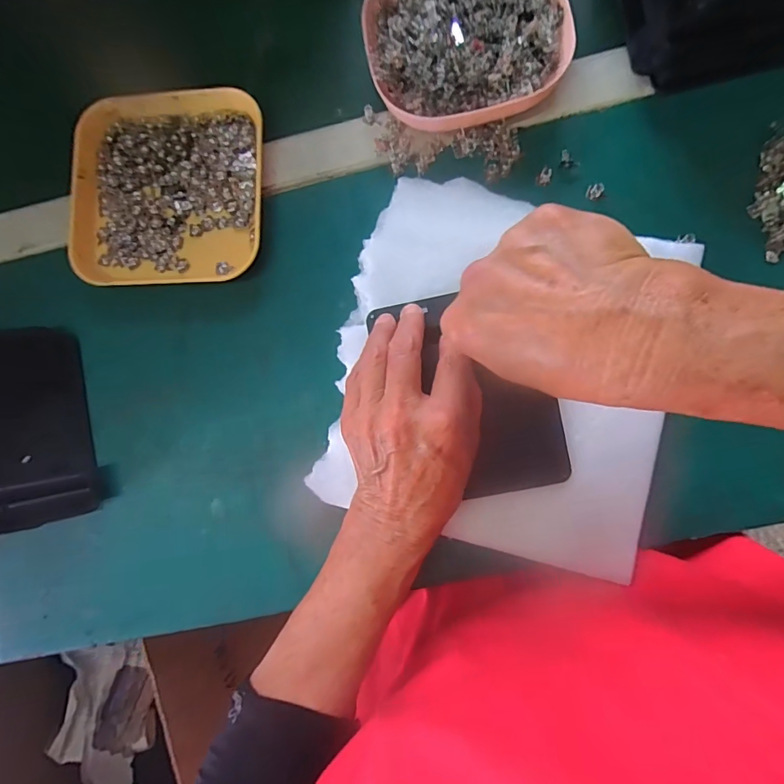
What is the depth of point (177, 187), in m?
0.341
